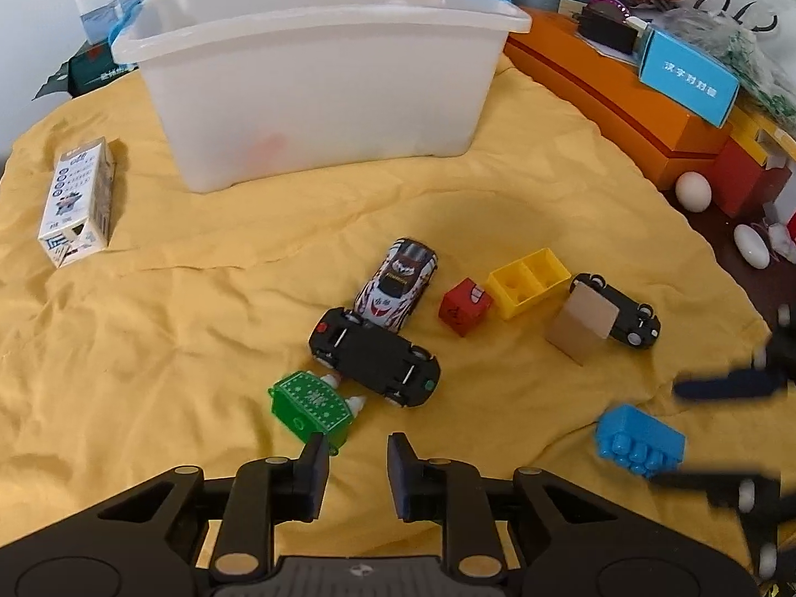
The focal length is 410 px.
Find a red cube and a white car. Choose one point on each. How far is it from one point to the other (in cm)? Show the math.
Red cube: pixel (465, 305), depth ≈ 21.2 cm
White car: pixel (396, 283), depth ≈ 22.1 cm
Offset across the image ≈ 3.8 cm
Depth offset = 22.1 − 21.2 = 0.9 cm
Distance = √(offset across the image² + depth offset²) = √(3.8² + 0.9²) = 3.9 cm
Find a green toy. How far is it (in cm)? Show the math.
Position in the image: (311, 408)
Edge pixels: (279, 380), (348, 431)
Size in pixels = √((348 − 279)² + (431 − 380)²) = 86 px
True size ≈ 3.8 cm
Distance from the camera = focal length × true size / size in pixels = 410 × 3.8 / 86 = 18.1 cm
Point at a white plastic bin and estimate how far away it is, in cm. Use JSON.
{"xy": [314, 68], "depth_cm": 21.4}
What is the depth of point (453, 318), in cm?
21.9
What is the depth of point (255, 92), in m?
0.221
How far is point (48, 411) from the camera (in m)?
0.187
